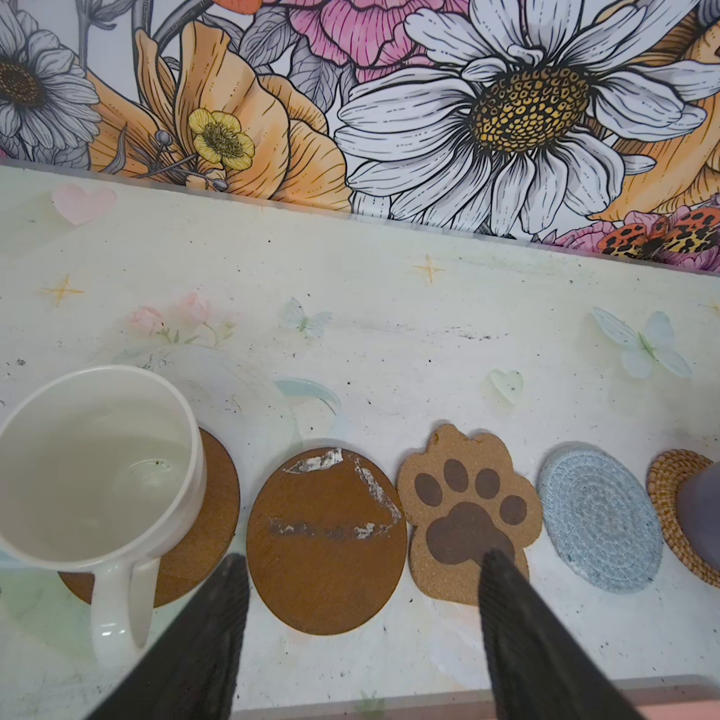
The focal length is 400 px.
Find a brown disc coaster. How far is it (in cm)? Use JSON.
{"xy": [327, 518], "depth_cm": 27.5}
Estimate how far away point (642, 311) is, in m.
0.47
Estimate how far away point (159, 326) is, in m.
0.33
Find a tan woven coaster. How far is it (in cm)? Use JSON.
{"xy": [675, 466], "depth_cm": 36.9}
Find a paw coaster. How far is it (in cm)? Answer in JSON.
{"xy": [471, 506], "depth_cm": 30.6}
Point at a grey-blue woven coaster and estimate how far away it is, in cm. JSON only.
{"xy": [603, 526], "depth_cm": 32.2}
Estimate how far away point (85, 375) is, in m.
0.19
